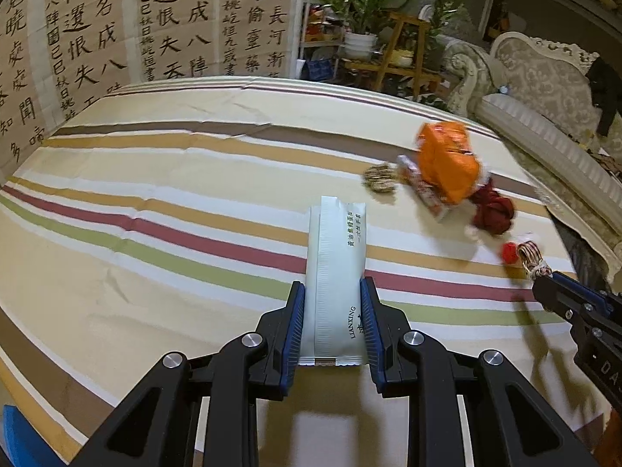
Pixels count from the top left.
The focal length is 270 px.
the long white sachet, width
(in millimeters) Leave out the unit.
25
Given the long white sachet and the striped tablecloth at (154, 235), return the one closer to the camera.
long white sachet
